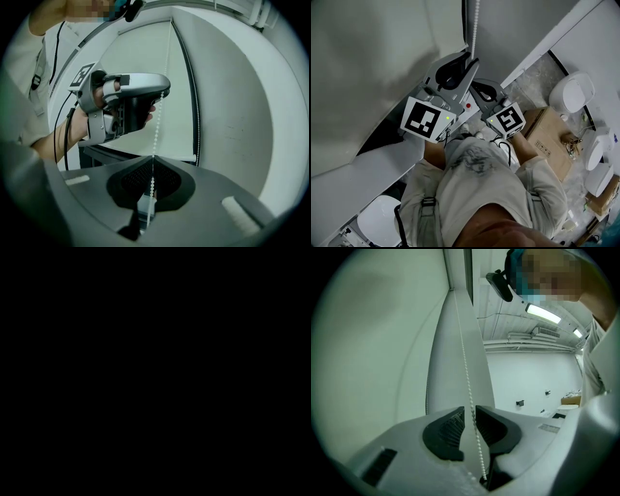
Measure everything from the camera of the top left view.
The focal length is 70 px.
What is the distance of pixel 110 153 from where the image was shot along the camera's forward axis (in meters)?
0.348

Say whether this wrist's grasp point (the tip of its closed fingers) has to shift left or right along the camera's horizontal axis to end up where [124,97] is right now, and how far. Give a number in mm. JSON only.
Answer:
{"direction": "left", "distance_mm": 39}

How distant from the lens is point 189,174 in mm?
55

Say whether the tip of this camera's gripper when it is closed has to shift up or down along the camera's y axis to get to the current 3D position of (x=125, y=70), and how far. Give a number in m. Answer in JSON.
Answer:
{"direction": "up", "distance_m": 0.318}

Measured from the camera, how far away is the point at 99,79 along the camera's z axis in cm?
8.6

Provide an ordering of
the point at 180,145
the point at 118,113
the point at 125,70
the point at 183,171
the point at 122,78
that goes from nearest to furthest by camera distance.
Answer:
the point at 183,171 → the point at 122,78 → the point at 118,113 → the point at 180,145 → the point at 125,70

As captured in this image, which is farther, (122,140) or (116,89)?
(122,140)

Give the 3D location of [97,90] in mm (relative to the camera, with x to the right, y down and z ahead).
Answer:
(-87, -47, 89)

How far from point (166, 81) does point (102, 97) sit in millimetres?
97

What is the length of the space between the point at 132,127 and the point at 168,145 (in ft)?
0.469

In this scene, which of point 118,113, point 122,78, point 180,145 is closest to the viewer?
point 122,78

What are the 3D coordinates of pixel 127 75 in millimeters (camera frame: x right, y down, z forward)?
(-38, -64, 87)

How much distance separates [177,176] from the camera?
0.058 metres

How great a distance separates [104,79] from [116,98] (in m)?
0.037

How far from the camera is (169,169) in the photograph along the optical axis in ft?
0.234

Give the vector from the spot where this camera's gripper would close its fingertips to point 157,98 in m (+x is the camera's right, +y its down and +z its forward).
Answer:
(0.011, -0.096, 0.019)

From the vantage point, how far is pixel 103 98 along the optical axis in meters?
0.090

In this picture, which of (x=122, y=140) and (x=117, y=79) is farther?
(x=122, y=140)

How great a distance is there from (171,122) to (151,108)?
0.135 m

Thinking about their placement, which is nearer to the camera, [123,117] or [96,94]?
[96,94]

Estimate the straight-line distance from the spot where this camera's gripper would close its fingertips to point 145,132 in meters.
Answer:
0.147

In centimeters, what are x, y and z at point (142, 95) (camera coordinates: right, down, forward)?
(-2.0, -4.1, 11.0)

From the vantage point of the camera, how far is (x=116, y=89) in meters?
0.090

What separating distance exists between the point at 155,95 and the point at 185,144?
0.179m

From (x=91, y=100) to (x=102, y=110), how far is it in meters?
0.019

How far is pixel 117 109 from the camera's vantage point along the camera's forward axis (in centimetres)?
12.0

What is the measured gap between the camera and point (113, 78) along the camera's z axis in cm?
8.8
